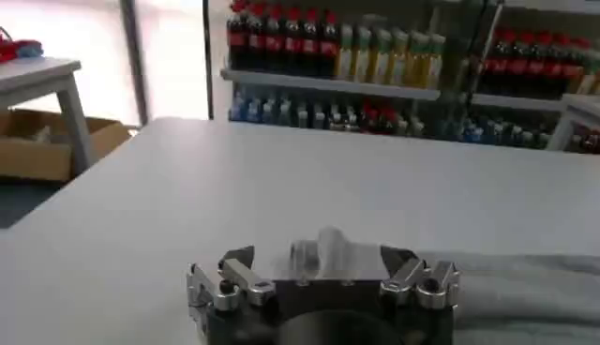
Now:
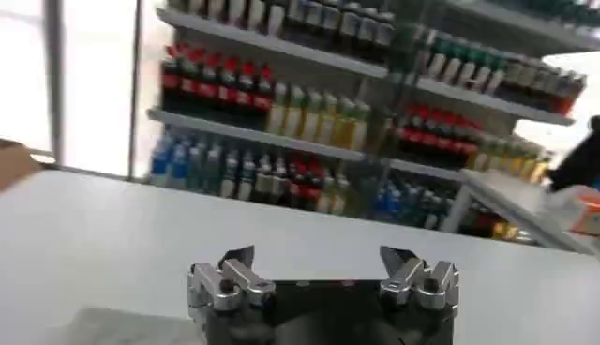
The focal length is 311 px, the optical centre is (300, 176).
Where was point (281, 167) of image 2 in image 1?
[352, 115]
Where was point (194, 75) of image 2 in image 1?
[259, 29]
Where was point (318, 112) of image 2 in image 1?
[388, 51]
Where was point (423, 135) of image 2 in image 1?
[511, 62]
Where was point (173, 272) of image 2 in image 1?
[288, 187]
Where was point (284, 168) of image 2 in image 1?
[355, 116]
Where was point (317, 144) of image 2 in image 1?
[390, 87]
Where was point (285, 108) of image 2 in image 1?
[353, 51]
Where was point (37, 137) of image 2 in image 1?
[129, 116]
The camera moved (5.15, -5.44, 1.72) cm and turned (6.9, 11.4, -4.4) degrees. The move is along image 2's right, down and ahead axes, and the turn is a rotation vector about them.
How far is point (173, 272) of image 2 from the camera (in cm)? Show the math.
Match in image 1: (288, 187)
Lens distortion: small
Without the rotation = (288, 187) rotated by (-6.9, -11.4, 4.4) degrees = (222, 222)
Parallax in y = 222 - 272 = -50 px
Pixels from centre = 222 - 176 = 46 px
Depth = (focal length · move down - pixels from centre · move ahead) / parallax = (311 · (-5.44) - 46 · 1.72) / (-50) = (-1691.84 - 79.12) / (-50) = -1770.96 / (-50) = 35.4 cm
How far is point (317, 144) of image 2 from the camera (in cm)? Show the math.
Match in image 1: (390, 87)
Lens distortion: small
Without the rotation = (390, 87) rotated by (-6.9, -11.4, 4.4) degrees = (329, 133)
Parallax in x = 329 - 317 = 12 px
Pixels from centre = 329 - 300 = 29 px
Depth = (focal length · move right - pixels from centre · move ahead) / parallax = (311 · 5.15 - 29 · 1.72) / 12 = (1601.65 - 49.88) / 12 = 1551.77 / 12 = 129.3 cm
